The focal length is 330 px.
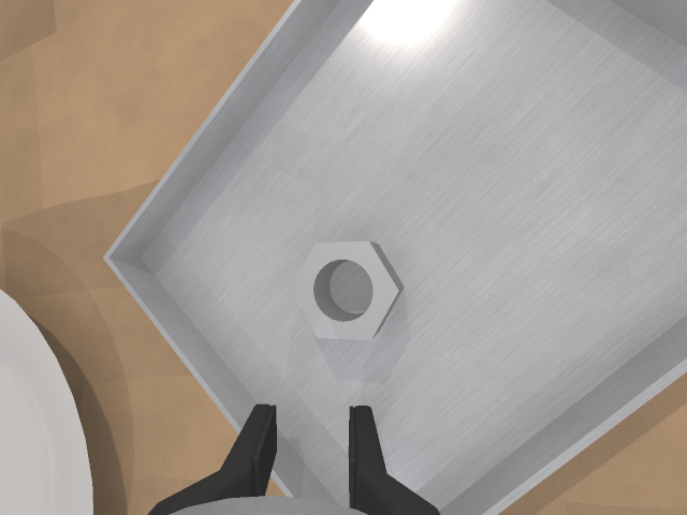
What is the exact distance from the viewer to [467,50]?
0.115 metres

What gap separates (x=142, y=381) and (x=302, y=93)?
15.0 centimetres

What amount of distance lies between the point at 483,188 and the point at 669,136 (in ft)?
0.174

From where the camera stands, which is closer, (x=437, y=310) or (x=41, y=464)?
(x=437, y=310)

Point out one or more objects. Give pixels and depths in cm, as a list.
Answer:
- nut (322,300): 11.7 cm
- tray (471,212): 11.4 cm

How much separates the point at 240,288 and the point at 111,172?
95 millimetres

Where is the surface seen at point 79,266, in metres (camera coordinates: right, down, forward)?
(-0.135, 0.005, 0.169)

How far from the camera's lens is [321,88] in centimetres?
13.0

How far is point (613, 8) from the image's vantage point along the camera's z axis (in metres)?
0.103

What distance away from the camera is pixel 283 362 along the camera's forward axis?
0.133 meters

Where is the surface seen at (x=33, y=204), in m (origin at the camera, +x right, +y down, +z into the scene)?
(-0.168, -0.029, 0.179)

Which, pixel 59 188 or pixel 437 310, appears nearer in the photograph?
pixel 437 310

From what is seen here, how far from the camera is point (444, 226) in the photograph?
0.116 m

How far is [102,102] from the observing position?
6.55 inches

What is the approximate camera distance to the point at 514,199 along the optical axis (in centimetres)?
11.0

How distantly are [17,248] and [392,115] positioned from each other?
213 mm

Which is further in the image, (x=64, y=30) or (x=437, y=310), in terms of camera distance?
(x=64, y=30)

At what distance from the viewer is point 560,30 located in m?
0.107
